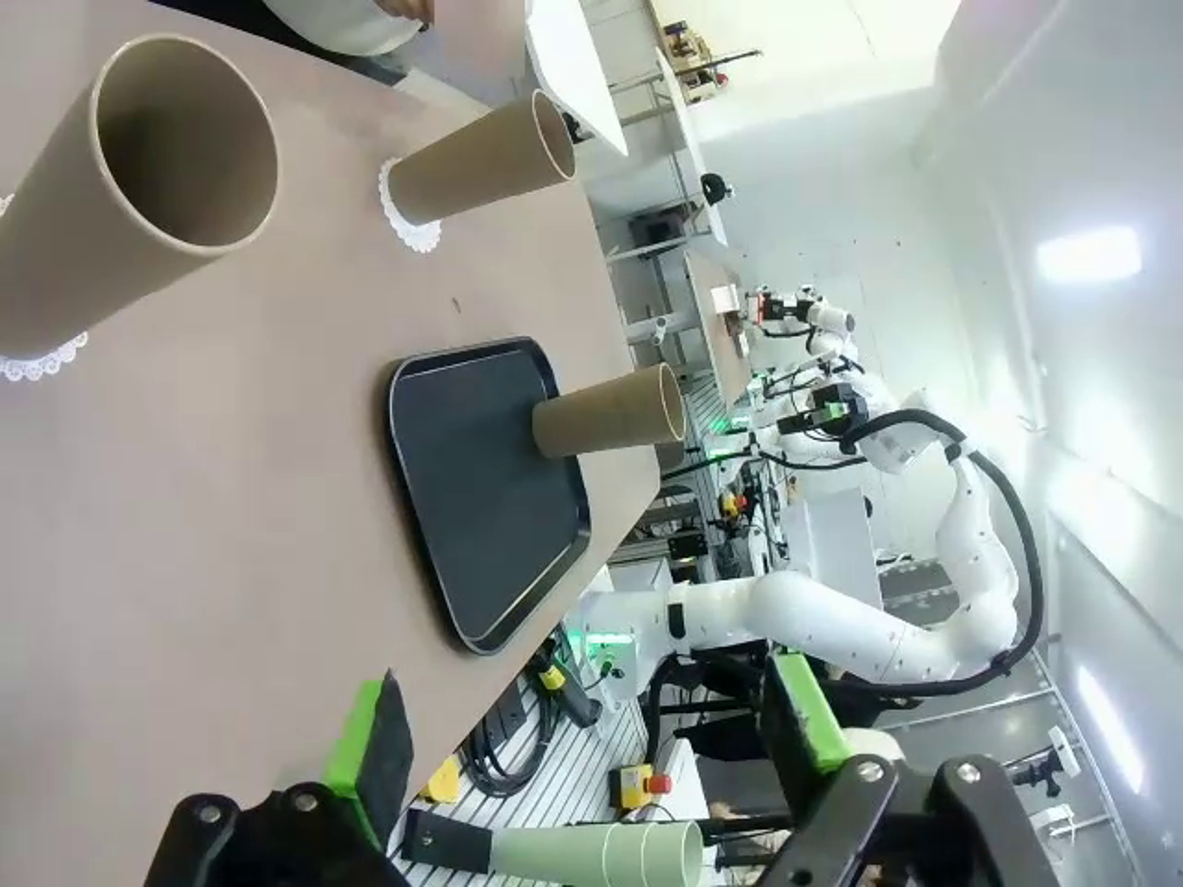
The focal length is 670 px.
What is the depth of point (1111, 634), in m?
2.93
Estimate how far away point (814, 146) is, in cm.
409.6
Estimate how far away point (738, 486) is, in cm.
263.8
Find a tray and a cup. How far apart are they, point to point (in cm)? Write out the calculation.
Tray: at (503, 516), depth ≈ 64.9 cm
Cup: at (631, 411), depth ≈ 69.1 cm
Gap across the image ≈ 16.4 cm
Depth gap = 69.1 - 64.9 = 4.2 cm
Total distance = √(gap across the image² + depth gap²) = √(16.4² + 4.2²) = 16.9 cm
